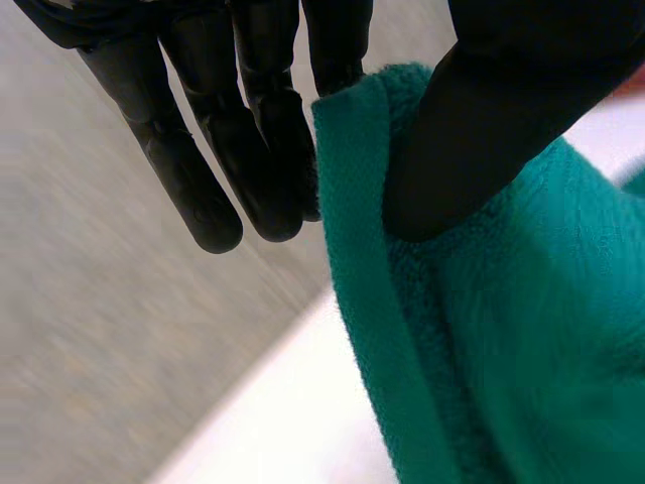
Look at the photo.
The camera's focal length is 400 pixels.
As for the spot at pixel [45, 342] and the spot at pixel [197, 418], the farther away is the spot at pixel [197, 418].
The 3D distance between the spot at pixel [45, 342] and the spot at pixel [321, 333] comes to 36.3 cm.
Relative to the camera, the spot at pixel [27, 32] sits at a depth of 50.3 cm.
